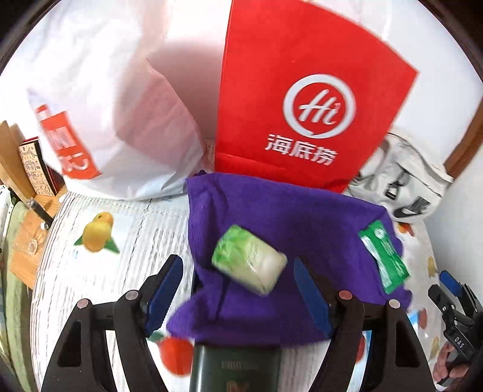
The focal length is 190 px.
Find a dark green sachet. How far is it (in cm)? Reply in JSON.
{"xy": [383, 256], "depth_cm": 23.5}
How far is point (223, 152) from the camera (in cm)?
25.0
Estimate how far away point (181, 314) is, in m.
0.149
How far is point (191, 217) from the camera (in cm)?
21.1
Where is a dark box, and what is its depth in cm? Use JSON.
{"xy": [235, 368], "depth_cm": 11.1}
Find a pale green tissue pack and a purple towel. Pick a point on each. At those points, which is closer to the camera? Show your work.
Pale green tissue pack: at (248, 262), depth ≈ 19.7 cm
Purple towel: at (289, 223), depth ≈ 26.2 cm
Compare the depths: 19.7 < 26.2
Answer: pale green tissue pack
